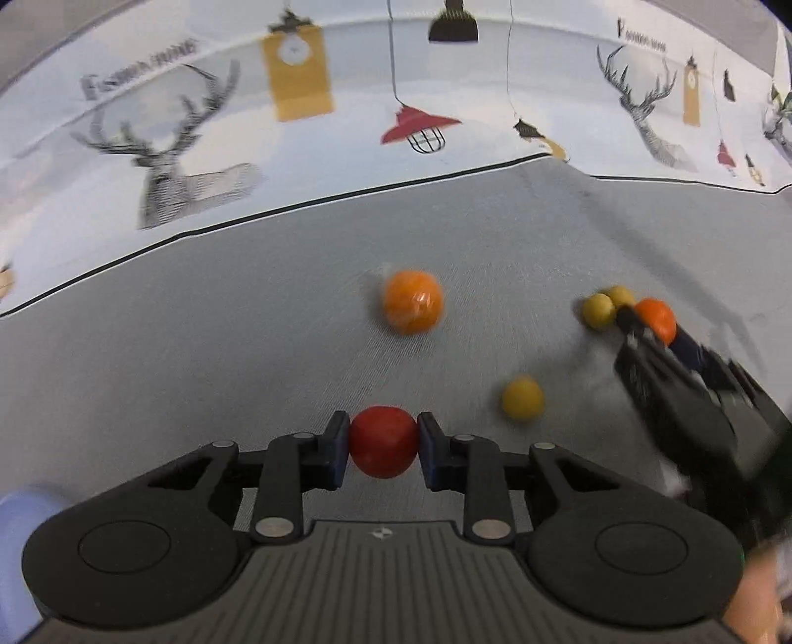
> To bring the plastic-wrapped orange at (414,301) toward the mandarin at (656,317), should the gripper drag it rightward in the image?
yes
> If the mandarin at (656,317) were put where the red tomato at (382,440) is and the red tomato at (382,440) where the mandarin at (656,317) is, would the red tomato at (382,440) be moving toward the camera?
no
> If I nudge the mandarin at (656,317) closer to the plastic-wrapped orange at (414,301), which way does it travel in the photo, left or right?
left
